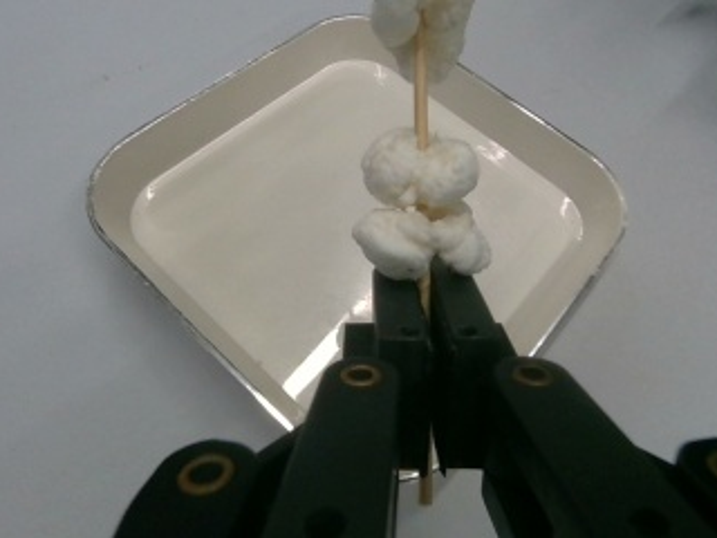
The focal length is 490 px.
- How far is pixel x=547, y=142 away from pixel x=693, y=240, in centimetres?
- 7.3 cm
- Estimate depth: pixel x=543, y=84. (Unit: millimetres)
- 233 mm
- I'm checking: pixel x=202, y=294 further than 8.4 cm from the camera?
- yes
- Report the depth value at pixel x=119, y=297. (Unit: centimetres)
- 16.3 cm
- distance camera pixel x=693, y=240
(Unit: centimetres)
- 19.7 cm
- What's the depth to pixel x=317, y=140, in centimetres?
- 19.9 cm
